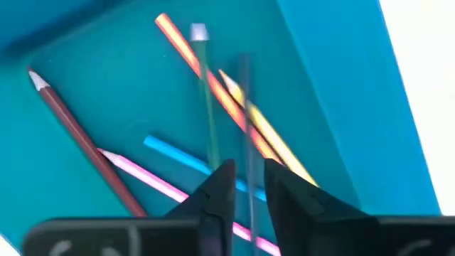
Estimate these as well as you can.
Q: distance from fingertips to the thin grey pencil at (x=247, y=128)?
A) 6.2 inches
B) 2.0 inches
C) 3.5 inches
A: B
